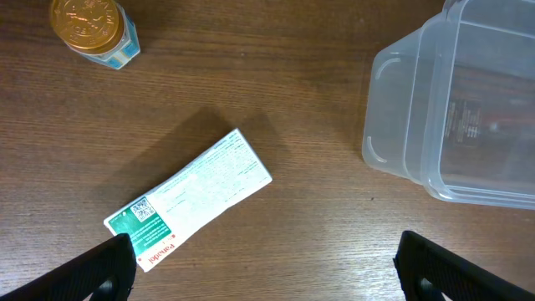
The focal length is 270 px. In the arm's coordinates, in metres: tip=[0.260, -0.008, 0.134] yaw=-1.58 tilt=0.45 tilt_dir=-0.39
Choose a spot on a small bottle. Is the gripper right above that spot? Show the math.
Small bottle: at (94, 26)
Going straight down, the gripper lands at: (240, 188)
Offset right in the picture ≈ -0.092 m
Offset up in the picture ≈ 0.106 m
Picture right, in the arm's axes = (cos(yaw), sin(yaw)) = (cos(-1.58), sin(-1.58)) = (-0.009, -1.000)
Picture up, in the arm's axes = (-sin(yaw), cos(yaw)) = (1.000, -0.009)
Move = offset right × picture right + offset up × picture up = -0.092 × (-0.009, -1.000) + 0.106 × (1.000, -0.009) = (0.107, 0.091) m
New position = tip + move = (0.260, -0.008) + (0.107, 0.091) = (0.367, 0.083) m
Distance to move = √(0.107² + 0.091²) = 0.140 m
Lined up (within 0.02 m)? 0.140 ≥ 0.02, so no
